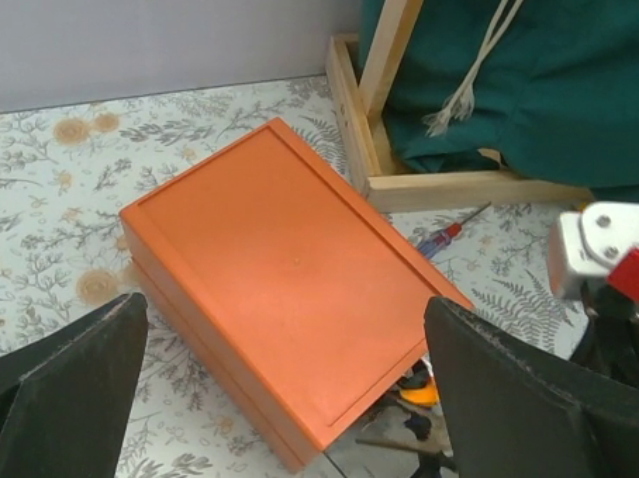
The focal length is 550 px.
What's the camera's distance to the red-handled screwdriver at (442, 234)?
Roughly 61.5 cm from the viewpoint.
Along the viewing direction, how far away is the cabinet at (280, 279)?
Roughly 41.2 cm from the viewpoint.
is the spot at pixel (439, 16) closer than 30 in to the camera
Yes.
